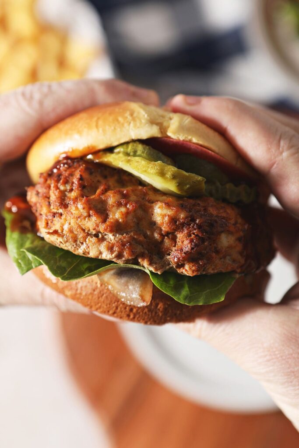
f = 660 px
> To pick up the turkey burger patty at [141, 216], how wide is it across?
approximately 11.0 cm
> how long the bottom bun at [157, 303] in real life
approximately 9.7 cm
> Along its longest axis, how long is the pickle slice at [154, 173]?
approximately 4.8 cm
